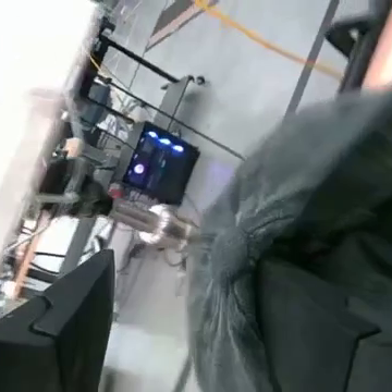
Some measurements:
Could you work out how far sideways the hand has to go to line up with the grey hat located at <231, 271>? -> 1.3 cm to the right.
